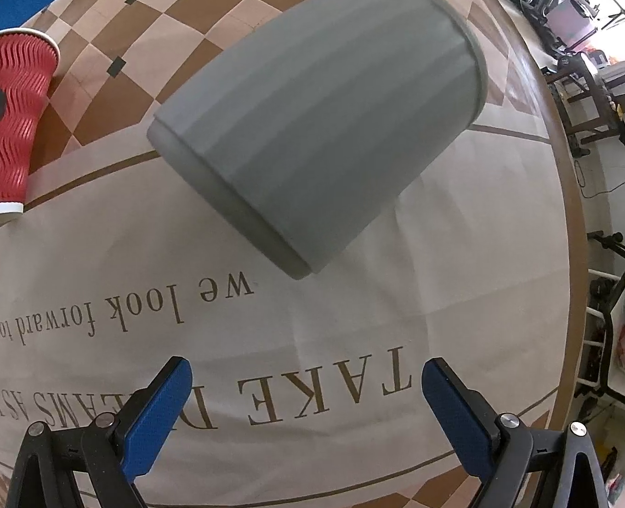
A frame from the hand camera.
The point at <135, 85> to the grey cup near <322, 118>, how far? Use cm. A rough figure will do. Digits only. 14
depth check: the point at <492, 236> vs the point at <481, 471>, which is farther point at <492, 236>
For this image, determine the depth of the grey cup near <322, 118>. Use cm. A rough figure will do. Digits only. 6
